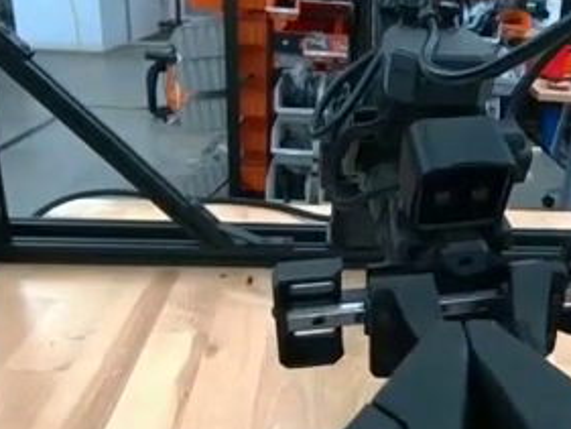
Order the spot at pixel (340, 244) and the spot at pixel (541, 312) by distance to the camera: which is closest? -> spot at pixel (541, 312)
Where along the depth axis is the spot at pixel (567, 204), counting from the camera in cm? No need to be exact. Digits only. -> 254
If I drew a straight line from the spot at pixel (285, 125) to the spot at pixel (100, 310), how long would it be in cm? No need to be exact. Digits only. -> 178
